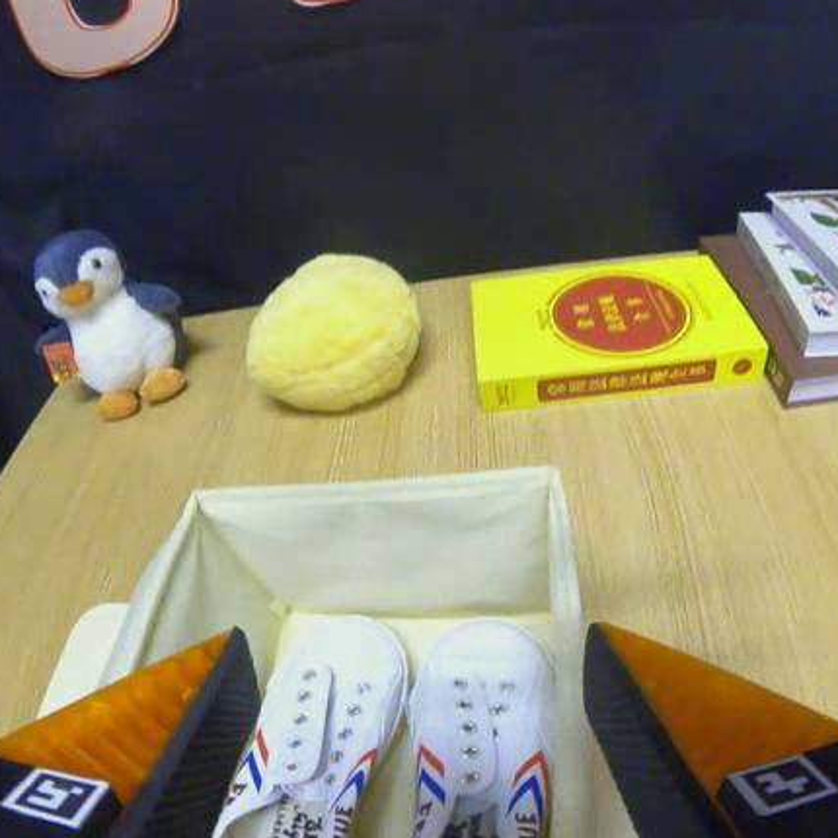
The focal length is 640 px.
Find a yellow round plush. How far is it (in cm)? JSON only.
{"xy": [332, 334], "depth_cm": 53.5}
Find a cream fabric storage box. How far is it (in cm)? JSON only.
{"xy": [369, 536], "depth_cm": 31.9}
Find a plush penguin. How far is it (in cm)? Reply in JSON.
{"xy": [108, 328], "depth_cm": 61.0}
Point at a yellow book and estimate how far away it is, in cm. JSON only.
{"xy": [614, 334], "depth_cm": 55.3}
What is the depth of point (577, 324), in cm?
57.5
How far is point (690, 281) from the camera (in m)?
0.601
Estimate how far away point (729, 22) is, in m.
0.551
